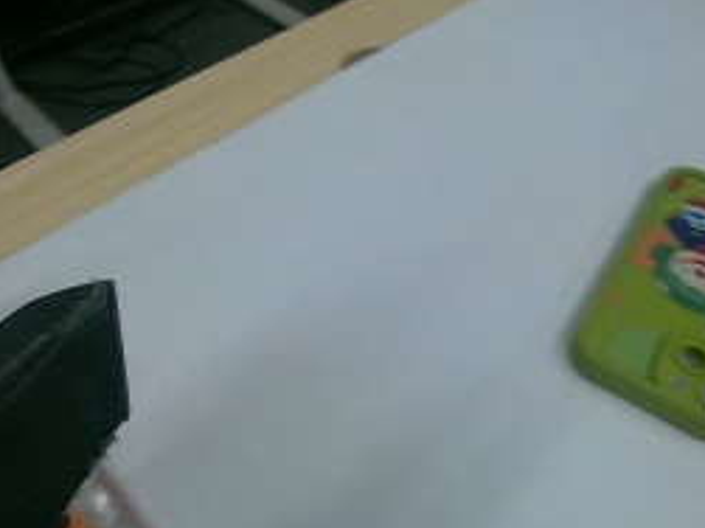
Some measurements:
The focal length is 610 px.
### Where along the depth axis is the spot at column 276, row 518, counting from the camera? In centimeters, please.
23.0 cm

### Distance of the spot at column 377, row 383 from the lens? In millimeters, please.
266 mm

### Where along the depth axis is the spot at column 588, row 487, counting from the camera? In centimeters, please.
23.5 cm

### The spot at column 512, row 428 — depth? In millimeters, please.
251 mm

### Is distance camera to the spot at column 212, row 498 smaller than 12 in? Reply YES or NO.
YES

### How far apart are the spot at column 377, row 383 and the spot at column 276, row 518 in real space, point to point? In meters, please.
0.069 m

